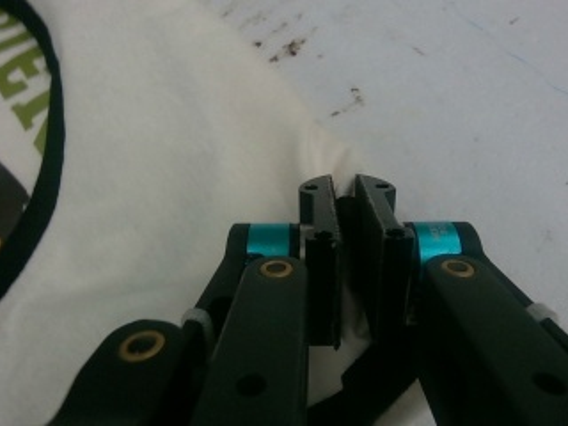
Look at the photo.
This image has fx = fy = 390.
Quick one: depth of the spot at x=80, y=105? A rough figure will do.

From the lens, the spot at x=80, y=105 is about 0.13 m away.

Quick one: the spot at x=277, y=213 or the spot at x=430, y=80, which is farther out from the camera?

Of the spot at x=430, y=80 and the spot at x=277, y=213, the camera is farther from the spot at x=430, y=80.

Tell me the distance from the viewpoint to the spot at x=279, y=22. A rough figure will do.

Looking through the camera, the spot at x=279, y=22 is about 0.15 m away.

